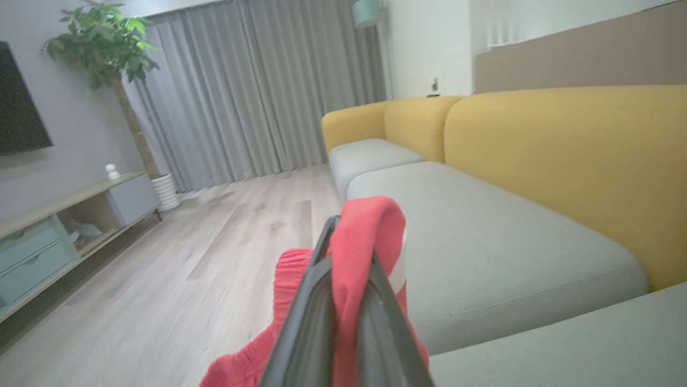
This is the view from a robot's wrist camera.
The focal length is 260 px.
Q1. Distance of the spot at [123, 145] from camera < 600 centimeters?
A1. Yes.

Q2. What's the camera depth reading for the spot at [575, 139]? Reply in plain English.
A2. The range from the camera to the spot at [575, 139] is 74 centimeters.

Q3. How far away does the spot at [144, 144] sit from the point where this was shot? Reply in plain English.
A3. Along the camera's viewing axis, the spot at [144, 144] is 268 centimeters out.

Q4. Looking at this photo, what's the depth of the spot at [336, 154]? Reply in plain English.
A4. Seen from the camera, the spot at [336, 154] lies at a depth of 232 centimeters.

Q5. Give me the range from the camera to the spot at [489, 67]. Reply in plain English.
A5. The depth of the spot at [489, 67] is 147 centimeters.

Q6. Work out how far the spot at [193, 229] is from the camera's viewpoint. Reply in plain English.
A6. Seen from the camera, the spot at [193, 229] lies at a depth of 220 centimeters.

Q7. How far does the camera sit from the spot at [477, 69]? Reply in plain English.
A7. Seen from the camera, the spot at [477, 69] lies at a depth of 158 centimeters.

